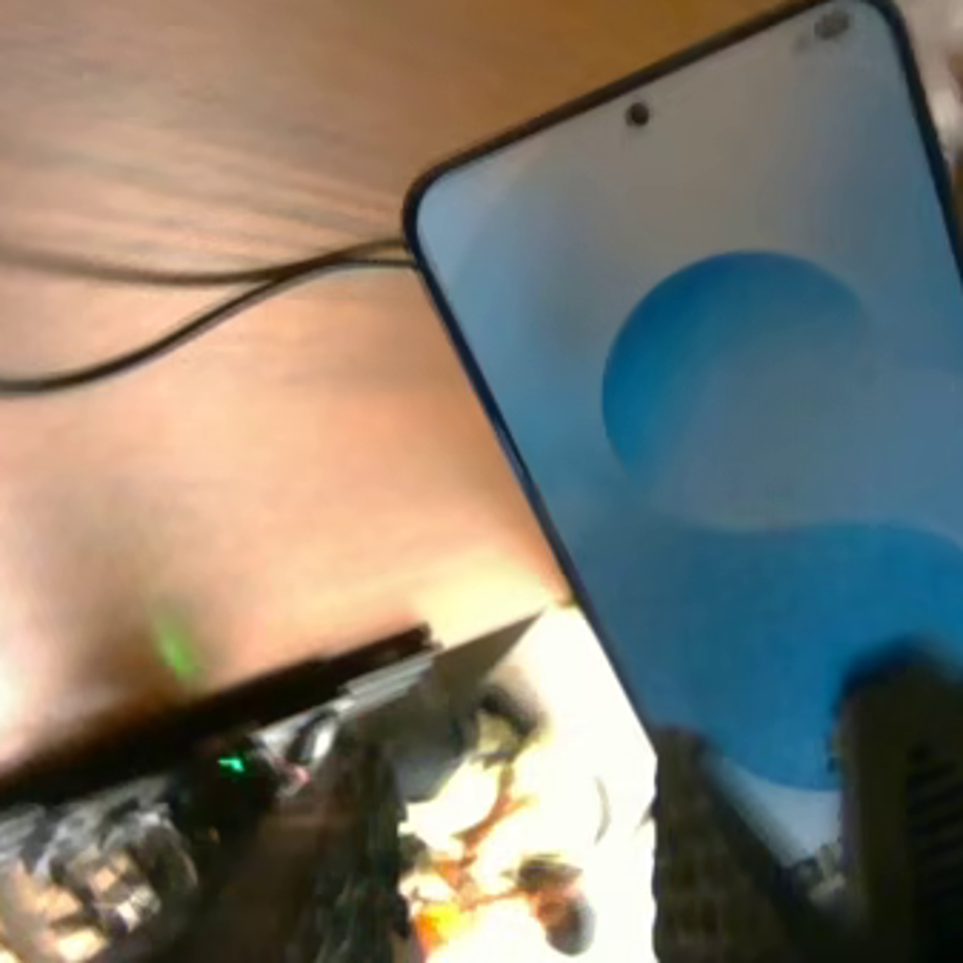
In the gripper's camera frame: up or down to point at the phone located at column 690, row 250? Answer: Up.
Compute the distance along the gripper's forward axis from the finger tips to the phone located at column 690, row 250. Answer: 6.2 centimeters.
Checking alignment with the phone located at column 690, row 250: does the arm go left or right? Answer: Right.
